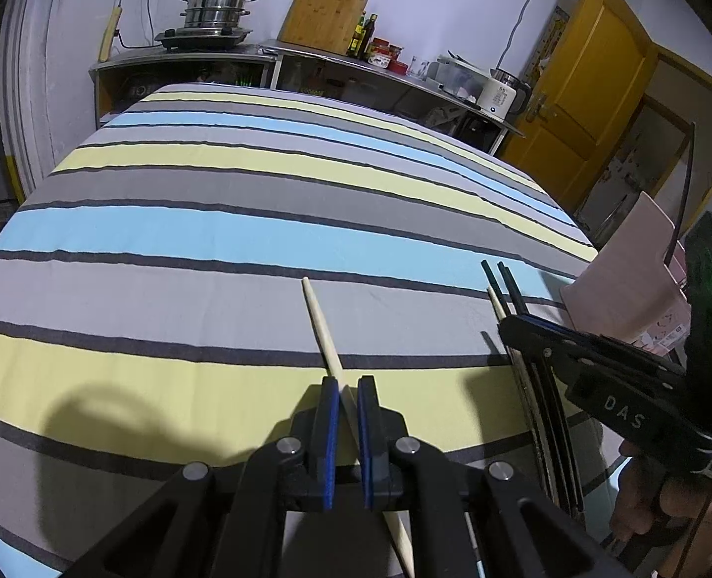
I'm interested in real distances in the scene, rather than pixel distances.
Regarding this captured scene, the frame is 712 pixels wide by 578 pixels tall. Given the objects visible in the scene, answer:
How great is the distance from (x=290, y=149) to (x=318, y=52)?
3.392ft

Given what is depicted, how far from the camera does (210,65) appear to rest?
31.28 inches

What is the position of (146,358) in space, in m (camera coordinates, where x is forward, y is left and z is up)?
(0.102, 0.086, -0.028)

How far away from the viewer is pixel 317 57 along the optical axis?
0.81m

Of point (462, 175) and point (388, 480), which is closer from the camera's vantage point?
point (388, 480)

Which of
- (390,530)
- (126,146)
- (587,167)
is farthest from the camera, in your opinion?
(587,167)

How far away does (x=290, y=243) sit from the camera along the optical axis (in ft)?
0.57

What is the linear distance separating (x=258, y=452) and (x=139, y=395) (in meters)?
0.06

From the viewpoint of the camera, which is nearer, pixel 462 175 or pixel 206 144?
pixel 206 144

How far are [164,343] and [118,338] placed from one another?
0.02 meters

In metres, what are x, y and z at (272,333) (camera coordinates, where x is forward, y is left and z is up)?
(0.131, 0.037, -0.020)

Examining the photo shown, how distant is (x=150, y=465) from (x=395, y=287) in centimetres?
15.2

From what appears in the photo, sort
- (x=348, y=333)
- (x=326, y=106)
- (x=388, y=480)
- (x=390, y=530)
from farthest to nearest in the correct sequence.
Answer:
(x=326, y=106), (x=348, y=333), (x=390, y=530), (x=388, y=480)

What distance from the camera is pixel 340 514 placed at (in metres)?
0.09

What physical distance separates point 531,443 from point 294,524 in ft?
0.43

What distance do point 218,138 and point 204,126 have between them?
1.43 inches

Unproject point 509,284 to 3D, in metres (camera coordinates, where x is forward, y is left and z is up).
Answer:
(0.215, -0.119, 0.005)

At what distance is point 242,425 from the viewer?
100 mm

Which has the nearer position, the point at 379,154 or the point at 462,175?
the point at 379,154

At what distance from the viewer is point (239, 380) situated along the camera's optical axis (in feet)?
0.37

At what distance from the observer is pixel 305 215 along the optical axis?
7.63 inches

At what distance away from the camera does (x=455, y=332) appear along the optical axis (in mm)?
168

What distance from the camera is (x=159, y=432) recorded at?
86mm
